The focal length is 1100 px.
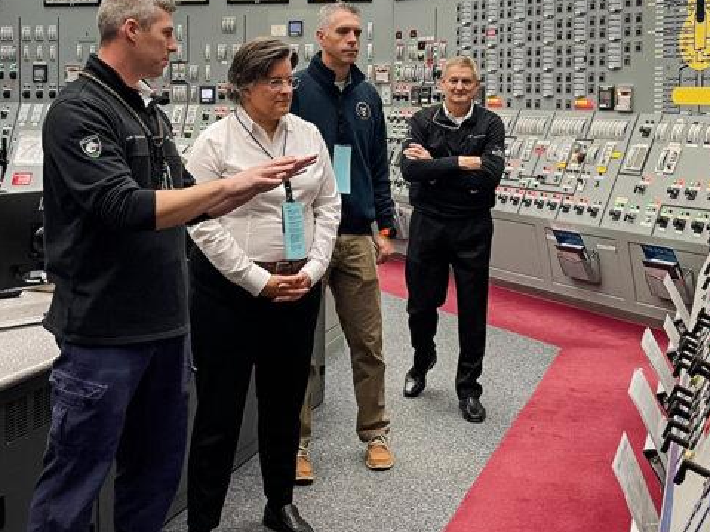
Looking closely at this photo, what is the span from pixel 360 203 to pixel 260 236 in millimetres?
935

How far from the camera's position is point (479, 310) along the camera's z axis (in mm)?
4690

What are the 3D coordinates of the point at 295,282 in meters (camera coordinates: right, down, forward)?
(-0.16, 0.04, 3.00)

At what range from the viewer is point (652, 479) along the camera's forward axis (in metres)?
3.84

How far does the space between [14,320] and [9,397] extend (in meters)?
0.68

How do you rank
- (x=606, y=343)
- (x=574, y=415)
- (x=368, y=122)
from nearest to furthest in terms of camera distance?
(x=368, y=122), (x=574, y=415), (x=606, y=343)

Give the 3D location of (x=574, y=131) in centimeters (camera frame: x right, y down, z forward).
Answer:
(142, -87, 703)

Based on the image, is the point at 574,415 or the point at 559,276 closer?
the point at 574,415

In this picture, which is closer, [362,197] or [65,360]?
[65,360]

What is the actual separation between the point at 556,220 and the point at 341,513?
347cm

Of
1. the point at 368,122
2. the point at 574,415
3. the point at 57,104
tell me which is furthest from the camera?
the point at 574,415

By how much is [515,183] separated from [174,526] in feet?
13.9

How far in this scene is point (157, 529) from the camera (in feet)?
9.22

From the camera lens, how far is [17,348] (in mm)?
2991

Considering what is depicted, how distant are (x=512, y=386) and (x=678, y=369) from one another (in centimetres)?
151

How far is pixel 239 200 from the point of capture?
2529 mm

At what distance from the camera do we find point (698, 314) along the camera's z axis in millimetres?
4044

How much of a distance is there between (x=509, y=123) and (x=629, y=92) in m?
1.05

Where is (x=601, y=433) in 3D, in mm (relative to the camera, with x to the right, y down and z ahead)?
(987, 666, 4469)

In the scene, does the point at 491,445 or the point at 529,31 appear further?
the point at 529,31

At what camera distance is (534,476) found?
13.2ft

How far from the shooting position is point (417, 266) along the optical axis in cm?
472

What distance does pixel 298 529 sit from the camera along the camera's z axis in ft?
11.1
